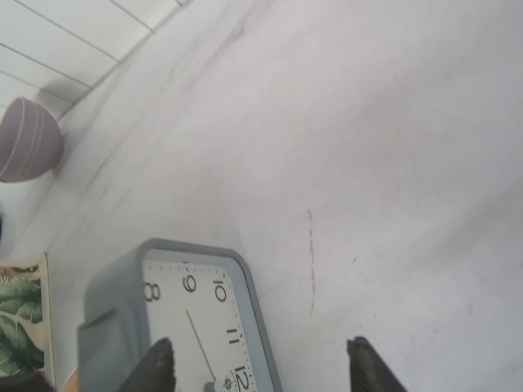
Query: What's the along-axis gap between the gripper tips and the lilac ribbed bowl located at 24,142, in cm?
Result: roughly 31.5 centimetres
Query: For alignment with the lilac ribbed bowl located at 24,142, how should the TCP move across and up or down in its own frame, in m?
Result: 0.309 metres to the left; 0.060 metres down
